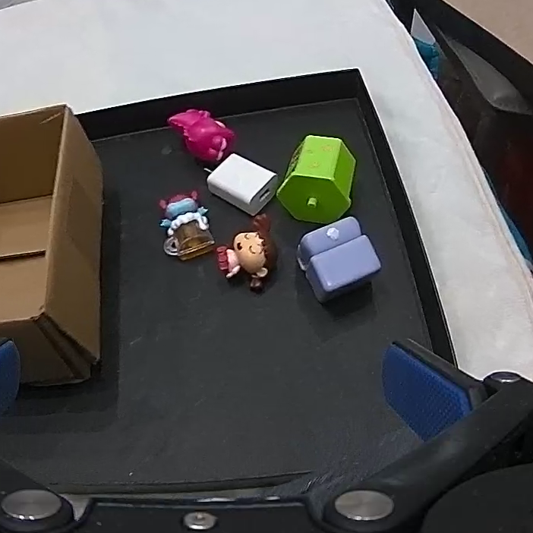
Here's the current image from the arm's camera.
If I want to set a napkin beside the green house-shaped block located at x=318, y=176 on the side away from the blue-and-amber figurine, which side of the green house-shaped block located at x=318, y=176 is that in the image, right or left? Answer: Right
Suppose the picture is spun 180°: on which side of the lilac block located at x=339, y=260 does the white charger land, right or left? Answer: Right
Suppose two copies of the blue-and-amber figurine slid sideways at the same speed in opposite directions. Which way, right or left, is the one that exits the photo last going? Answer: Right
If something is placed just right of the lilac block located at x=339, y=260 in the picture, is it on the side of the lilac block located at x=339, y=260 that faces the pink toy? Answer: No
